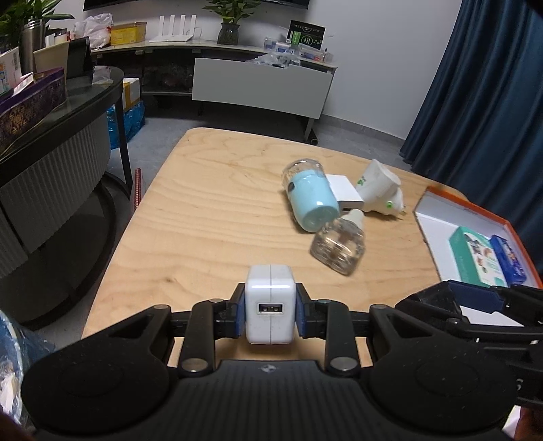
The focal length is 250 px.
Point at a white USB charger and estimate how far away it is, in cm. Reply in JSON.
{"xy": [270, 304], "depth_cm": 12.8}
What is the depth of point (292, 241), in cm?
24.0
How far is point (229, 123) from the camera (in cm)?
126.6
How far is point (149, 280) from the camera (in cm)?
18.0
